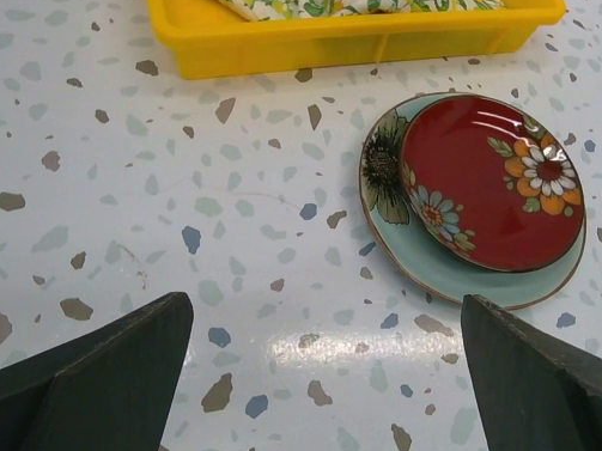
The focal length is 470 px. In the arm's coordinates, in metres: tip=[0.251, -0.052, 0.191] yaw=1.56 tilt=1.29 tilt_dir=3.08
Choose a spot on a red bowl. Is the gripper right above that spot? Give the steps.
Red bowl: at (491, 184)
Where the gripper would land: (282, 378)
Offset right in the image ~ 0.157 m
Offset up in the image ~ 0.152 m
Image right, in the arm's axes = (cos(yaw), sin(yaw)) = (cos(1.56), sin(1.56)) = (0.011, 1.000)
Image up, in the arm's axes = (-sin(yaw), cos(yaw)) = (-1.000, 0.011)
Move = offset right * image right + offset up * image up = 0.157 * (0.011, 1.000) + 0.152 * (-1.000, 0.011) = (-0.150, 0.159) m
Target = tip + move = (0.251, -0.052) + (-0.150, 0.159) = (0.101, 0.107) m
Distance to move = sqrt((-0.150)**2 + 0.159**2) = 0.219 m
Lined up (within 0.02 m)? 0.219 >= 0.02, so no
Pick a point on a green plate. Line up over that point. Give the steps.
Green plate: at (427, 262)
Where the gripper would land: (282, 378)
Offset right in the image ~ 0.101 m
Offset up in the image ~ 0.083 m
Image right, in the arm's axes = (cos(yaw), sin(yaw)) = (cos(1.56), sin(1.56)) = (0.011, 1.000)
Image up, in the arm's axes = (-sin(yaw), cos(yaw)) = (-1.000, 0.011)
Move = offset right * image right + offset up * image up = 0.101 * (0.011, 1.000) + 0.083 * (-1.000, 0.011) = (-0.082, 0.102) m
Target = tip + move = (0.251, -0.052) + (-0.082, 0.102) = (0.169, 0.050) m
Distance to move = sqrt((-0.082)**2 + 0.102**2) = 0.131 m
Lined up already (within 0.02 m)? 0.131 >= 0.02, so no
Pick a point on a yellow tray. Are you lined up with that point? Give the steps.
Yellow tray: at (214, 43)
Where the gripper would land: (282, 378)
Offset right in the image ~ -0.067 m
Offset up in the image ~ 0.226 m
Image right, in the arm's axes = (cos(yaw), sin(yaw)) = (cos(1.56), sin(1.56)) = (0.011, 1.000)
Image up, in the arm's axes = (-sin(yaw), cos(yaw)) = (-1.000, 0.011)
Move = offset right * image right + offset up * image up = -0.067 * (0.011, 1.000) + 0.226 * (-1.000, 0.011) = (-0.227, -0.065) m
Target = tip + move = (0.251, -0.052) + (-0.227, -0.065) = (0.024, -0.117) m
Distance to move = sqrt((-0.227)**2 + (-0.065)**2) = 0.236 m
Lined up (within 0.02 m)? 0.236 >= 0.02, so no
